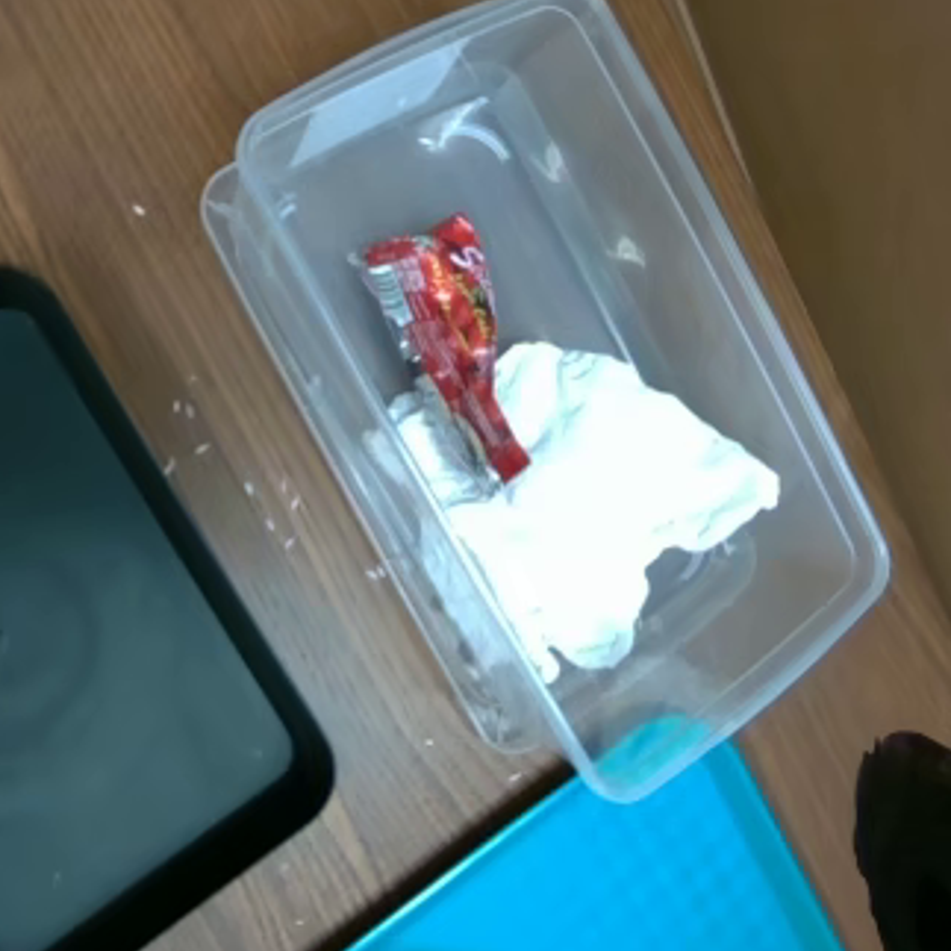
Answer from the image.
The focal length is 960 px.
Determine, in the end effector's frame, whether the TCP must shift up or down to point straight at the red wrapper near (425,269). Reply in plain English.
To aim directly at the red wrapper near (425,269), the end effector must shift, in its own frame, down.
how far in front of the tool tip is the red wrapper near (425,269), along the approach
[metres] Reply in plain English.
In the pointing direction, the distance still to close between the jaws and the red wrapper near (425,269) is 0.387 m.
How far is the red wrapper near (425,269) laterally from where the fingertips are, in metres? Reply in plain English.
The side offset from the fingertips to the red wrapper near (425,269) works out to 0.008 m right.
